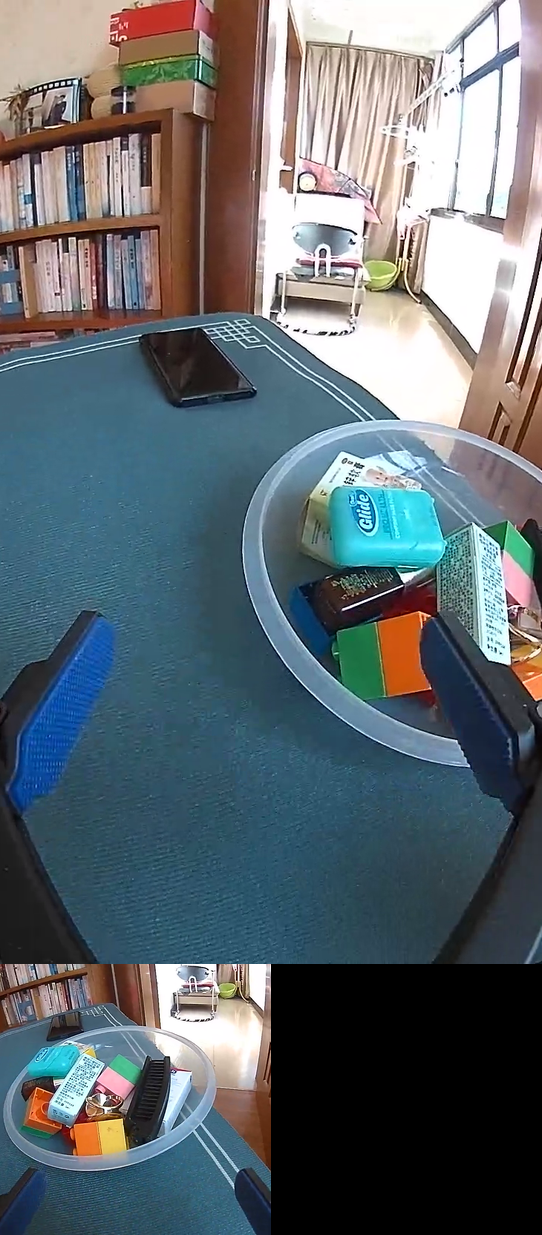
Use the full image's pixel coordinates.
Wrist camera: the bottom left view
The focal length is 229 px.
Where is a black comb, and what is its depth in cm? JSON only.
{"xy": [147, 1096], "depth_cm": 18.6}
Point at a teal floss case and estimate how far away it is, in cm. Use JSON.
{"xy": [52, 1061], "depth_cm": 21.0}
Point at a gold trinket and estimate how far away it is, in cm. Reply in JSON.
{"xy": [103, 1105], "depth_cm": 18.5}
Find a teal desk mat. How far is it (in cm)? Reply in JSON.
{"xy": [125, 1221], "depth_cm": 15.0}
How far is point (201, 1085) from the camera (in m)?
0.211
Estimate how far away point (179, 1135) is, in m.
0.164
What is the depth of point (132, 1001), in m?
1.211
